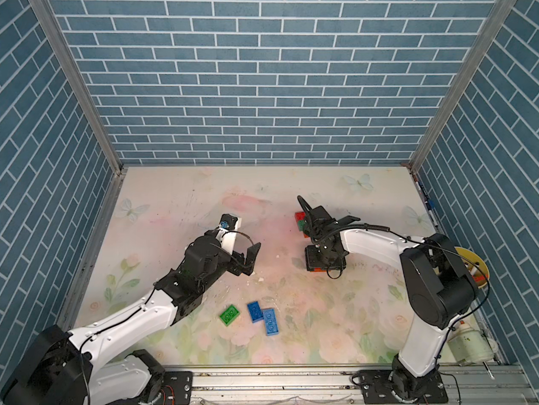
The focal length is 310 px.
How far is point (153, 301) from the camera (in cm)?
56.4
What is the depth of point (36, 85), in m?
0.803
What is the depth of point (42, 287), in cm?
83.2
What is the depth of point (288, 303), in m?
0.890
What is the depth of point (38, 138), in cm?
81.8
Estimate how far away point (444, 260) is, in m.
0.519
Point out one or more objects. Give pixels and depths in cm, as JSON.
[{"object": "green square lego brick", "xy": [228, 316], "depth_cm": 85.2}, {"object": "dark blue lego brick", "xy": [254, 308], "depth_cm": 86.8}, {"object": "aluminium front rail", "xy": [165, 389], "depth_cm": 74.3}]
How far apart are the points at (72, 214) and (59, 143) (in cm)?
21.9
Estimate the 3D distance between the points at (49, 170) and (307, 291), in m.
0.804
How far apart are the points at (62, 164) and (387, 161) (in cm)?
116.0
